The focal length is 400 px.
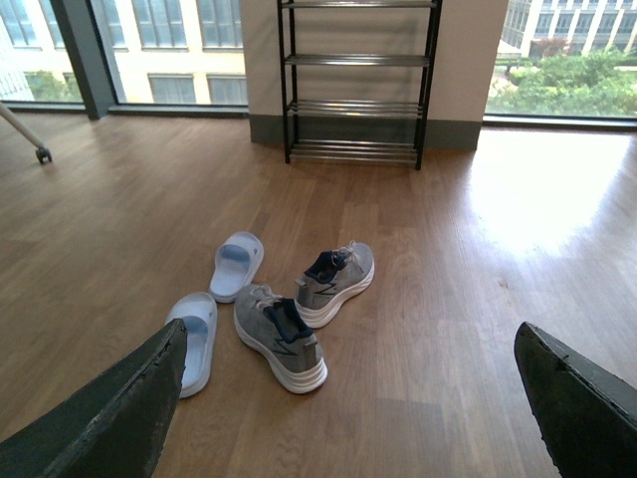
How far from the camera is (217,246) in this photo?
104.3 cm

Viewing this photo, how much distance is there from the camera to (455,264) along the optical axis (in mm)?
986

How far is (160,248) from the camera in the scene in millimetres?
1030

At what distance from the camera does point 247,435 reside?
60.8cm

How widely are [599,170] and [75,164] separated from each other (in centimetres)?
198.2

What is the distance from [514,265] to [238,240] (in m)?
0.683

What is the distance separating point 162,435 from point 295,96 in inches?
63.46

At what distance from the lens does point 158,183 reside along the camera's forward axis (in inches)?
53.96

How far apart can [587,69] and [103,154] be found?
2.195 metres

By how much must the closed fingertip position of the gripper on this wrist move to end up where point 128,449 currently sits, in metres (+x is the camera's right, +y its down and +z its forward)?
(-0.044, 0.017, -0.025)

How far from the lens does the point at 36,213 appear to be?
1.172 meters

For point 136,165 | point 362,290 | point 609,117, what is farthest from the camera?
point 609,117

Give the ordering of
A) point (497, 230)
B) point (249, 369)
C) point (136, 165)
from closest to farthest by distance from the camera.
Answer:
point (249, 369)
point (497, 230)
point (136, 165)

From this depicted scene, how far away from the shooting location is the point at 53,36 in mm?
2070

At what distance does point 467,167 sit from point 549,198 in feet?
1.061

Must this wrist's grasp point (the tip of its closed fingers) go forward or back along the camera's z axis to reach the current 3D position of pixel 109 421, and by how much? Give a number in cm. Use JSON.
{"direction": "back", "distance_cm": 3.2}

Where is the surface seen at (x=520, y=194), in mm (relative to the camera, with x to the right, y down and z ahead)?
(677, -165, 1326)

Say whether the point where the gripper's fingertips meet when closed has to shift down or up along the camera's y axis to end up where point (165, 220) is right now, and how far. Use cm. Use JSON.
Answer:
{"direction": "up", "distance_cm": 9.0}

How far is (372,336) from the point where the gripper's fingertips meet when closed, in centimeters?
70.1

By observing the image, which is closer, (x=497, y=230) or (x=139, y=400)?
(x=139, y=400)

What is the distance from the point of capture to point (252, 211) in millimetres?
1206

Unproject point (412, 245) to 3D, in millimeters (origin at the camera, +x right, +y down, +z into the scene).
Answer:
(249, 4, 1055)

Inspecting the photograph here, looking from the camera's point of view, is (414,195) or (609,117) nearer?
(414,195)

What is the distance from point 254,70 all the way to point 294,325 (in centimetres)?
119.6

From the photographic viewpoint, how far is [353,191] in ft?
4.355

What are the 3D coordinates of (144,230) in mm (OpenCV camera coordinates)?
(-487, -37, 1106)

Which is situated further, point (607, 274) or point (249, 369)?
point (607, 274)
